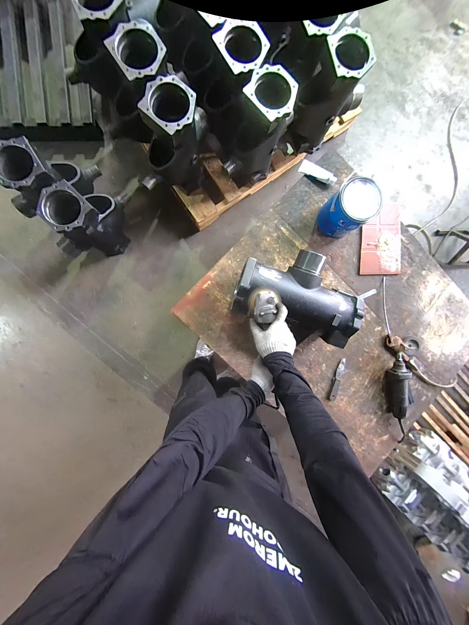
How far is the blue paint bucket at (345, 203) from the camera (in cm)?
78.1
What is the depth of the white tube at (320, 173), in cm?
83.9
